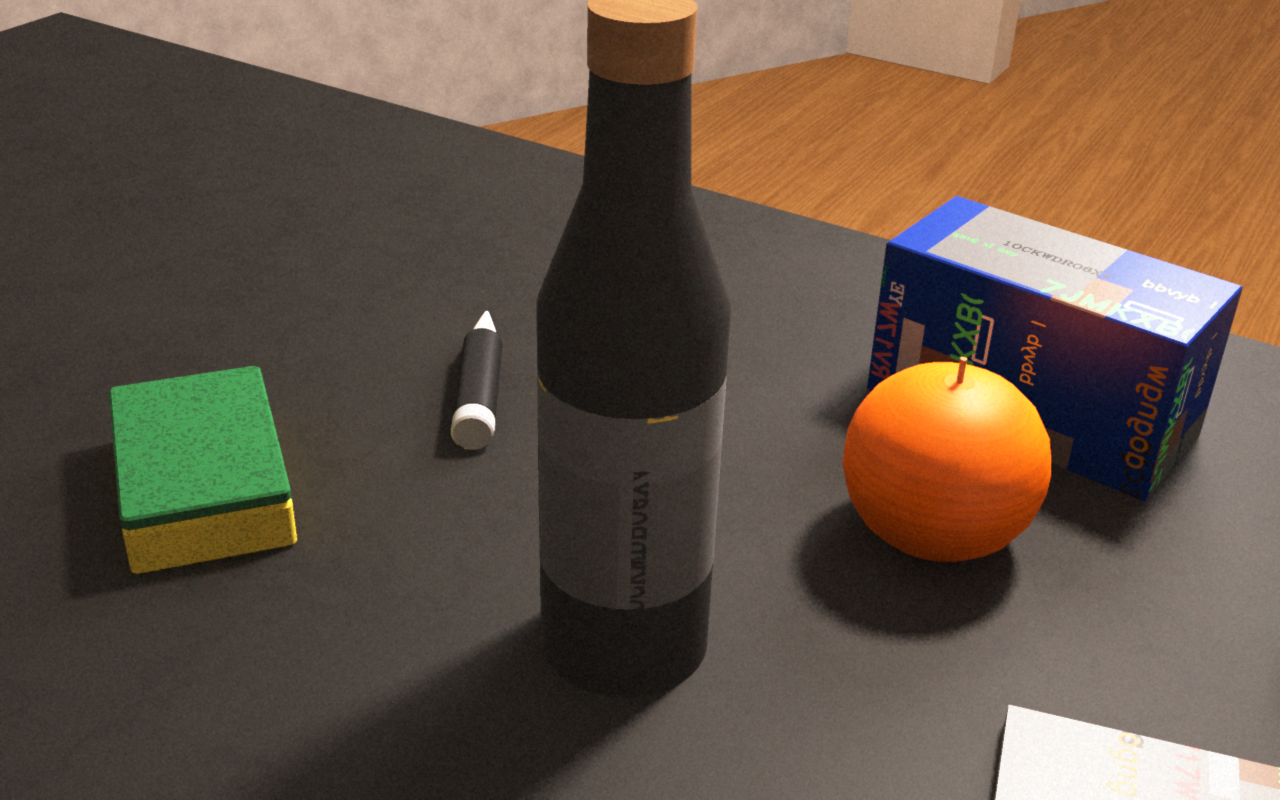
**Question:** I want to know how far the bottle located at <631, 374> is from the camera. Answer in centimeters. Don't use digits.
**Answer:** Forty-two centimetres.

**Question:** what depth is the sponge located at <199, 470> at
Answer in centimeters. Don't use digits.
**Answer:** Fifty-five centimetres.

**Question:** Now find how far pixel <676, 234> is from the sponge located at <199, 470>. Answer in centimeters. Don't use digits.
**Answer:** Twenty-four centimetres.

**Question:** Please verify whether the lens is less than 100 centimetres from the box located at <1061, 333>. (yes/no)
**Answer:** Yes.

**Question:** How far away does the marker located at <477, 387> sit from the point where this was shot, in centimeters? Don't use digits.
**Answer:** Sixty-two centimetres.

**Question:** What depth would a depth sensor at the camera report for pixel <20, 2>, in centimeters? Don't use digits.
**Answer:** Two hundred fifty-seven centimetres.

